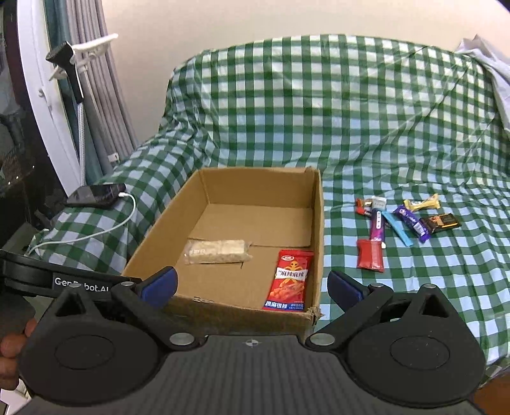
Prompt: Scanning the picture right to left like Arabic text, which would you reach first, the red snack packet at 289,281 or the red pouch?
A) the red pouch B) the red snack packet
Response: A

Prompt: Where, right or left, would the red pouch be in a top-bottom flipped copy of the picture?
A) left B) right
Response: B

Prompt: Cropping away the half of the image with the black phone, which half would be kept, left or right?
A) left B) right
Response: B

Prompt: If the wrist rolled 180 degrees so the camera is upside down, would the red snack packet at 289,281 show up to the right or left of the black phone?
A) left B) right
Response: A

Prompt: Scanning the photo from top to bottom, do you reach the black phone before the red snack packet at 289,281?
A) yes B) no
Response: A

